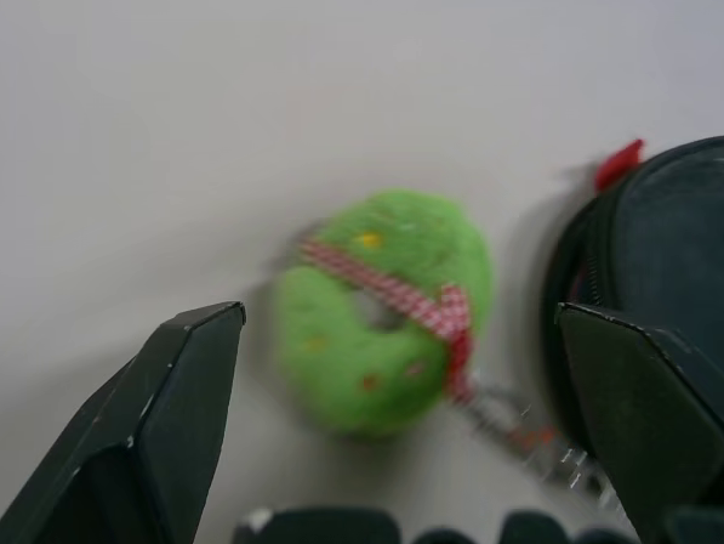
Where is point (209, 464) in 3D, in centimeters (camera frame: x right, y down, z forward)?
(-2.6, 3.2, 8.0)

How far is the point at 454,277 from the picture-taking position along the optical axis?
128mm

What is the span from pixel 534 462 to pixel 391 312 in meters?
0.06

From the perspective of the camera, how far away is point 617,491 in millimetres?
80

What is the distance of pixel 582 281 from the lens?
15.1 cm

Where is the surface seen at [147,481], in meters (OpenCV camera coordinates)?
(-0.028, 0.027, 0.061)

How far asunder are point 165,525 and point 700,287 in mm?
167

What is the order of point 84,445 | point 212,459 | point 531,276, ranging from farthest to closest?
point 531,276
point 212,459
point 84,445

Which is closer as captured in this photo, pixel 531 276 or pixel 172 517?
pixel 172 517

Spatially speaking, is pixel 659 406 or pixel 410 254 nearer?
pixel 659 406

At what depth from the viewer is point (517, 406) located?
0.13m

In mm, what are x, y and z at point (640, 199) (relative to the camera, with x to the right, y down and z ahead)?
(95, -25, 162)

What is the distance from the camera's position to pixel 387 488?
117mm

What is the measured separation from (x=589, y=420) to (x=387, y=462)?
5.2 cm

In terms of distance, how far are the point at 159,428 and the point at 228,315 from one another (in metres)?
0.03

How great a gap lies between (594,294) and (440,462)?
69 millimetres

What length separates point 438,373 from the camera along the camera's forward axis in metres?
0.12

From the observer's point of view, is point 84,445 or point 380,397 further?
point 380,397

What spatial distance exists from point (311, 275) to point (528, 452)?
2.96 inches

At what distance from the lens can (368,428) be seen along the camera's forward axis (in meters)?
0.12

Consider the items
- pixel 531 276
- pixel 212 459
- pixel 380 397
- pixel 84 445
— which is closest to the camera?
pixel 84 445

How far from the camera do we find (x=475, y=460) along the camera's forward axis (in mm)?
124

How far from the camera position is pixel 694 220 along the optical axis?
166 mm
